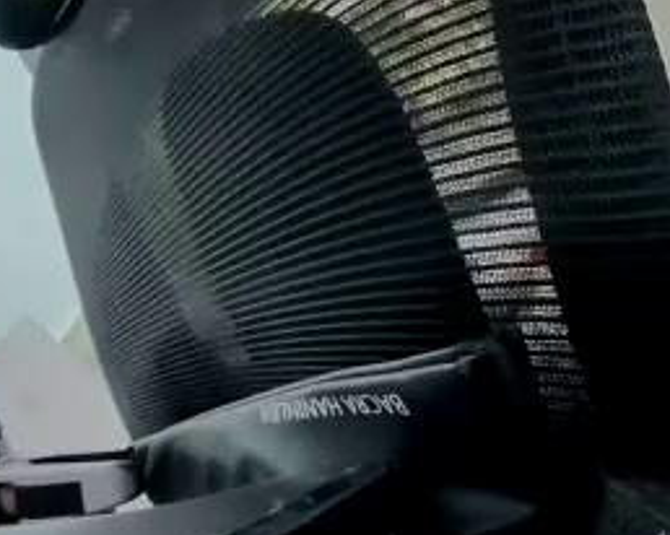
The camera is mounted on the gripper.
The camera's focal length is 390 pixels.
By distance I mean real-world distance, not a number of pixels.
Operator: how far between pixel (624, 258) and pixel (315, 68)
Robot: 0.11m.
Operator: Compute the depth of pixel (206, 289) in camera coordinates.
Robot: 0.20m.
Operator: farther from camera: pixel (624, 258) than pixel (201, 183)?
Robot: No.
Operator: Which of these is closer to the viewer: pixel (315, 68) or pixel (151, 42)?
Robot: Pixel (315, 68).
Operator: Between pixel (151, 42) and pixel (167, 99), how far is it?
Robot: 0.04m.
